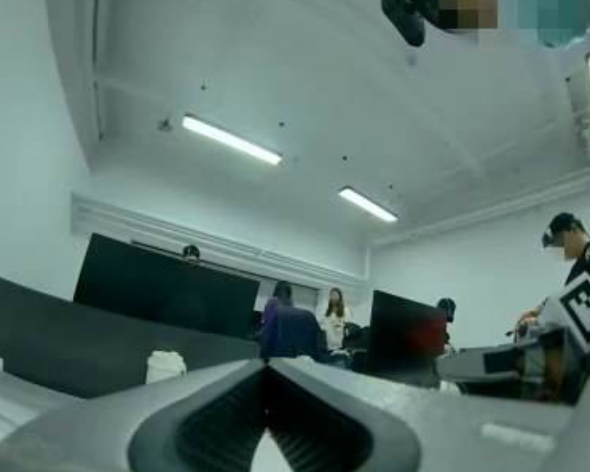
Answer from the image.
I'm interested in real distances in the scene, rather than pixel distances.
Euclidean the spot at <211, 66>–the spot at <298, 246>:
9.9 ft.
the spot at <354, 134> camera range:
9.9 ft.
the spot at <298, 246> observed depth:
13.7 ft.
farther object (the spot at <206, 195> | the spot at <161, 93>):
The spot at <206, 195>.
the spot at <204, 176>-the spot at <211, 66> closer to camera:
The spot at <211, 66>.
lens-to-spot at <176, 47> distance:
6.5 ft.
